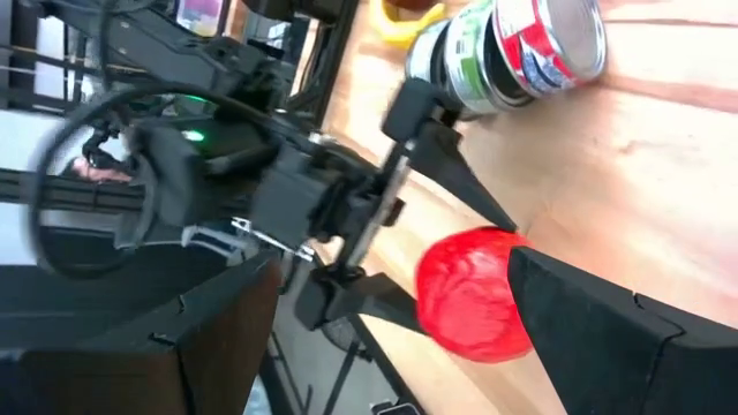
**Question:** how far forward must the claw go to be level with the yellow banana near (398,32)
**Answer:** about 37.1 cm

